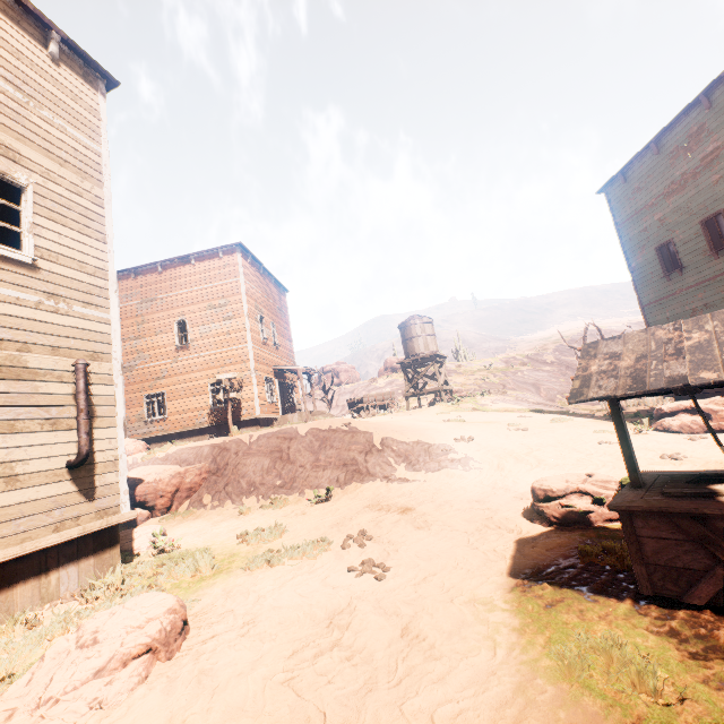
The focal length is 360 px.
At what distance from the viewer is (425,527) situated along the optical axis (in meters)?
6.28

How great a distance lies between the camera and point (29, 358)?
239 inches

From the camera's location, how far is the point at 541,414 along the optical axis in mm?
18781

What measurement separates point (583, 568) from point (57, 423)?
8105 millimetres

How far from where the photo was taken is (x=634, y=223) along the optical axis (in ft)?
53.9

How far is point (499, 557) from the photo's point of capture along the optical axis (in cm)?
459

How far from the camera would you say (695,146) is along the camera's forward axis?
1323 centimetres

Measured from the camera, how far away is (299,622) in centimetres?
380

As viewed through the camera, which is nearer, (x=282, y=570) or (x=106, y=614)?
(x=106, y=614)

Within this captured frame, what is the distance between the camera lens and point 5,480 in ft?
17.9

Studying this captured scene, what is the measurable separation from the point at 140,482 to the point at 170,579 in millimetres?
8112

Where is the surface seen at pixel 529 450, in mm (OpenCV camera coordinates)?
(4771, 2522, 10281)

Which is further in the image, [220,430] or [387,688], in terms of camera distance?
[220,430]

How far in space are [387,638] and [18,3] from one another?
40.9 ft

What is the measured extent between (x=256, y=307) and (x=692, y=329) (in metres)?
21.5

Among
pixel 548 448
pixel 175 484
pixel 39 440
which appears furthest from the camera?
pixel 175 484

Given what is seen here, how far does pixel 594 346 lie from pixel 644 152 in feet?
55.9

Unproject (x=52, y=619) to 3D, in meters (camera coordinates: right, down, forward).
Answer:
(-4.05, 3.37, 4.73)

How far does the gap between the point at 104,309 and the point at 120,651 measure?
21.2 feet

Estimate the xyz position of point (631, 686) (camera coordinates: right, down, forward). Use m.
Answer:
(1.70, 2.04, 2.28)

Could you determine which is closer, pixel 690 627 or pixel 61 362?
pixel 690 627

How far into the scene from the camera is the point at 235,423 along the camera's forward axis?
65.4ft

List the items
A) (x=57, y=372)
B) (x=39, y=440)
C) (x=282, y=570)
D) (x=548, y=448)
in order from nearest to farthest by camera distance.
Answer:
(x=282, y=570), (x=39, y=440), (x=57, y=372), (x=548, y=448)
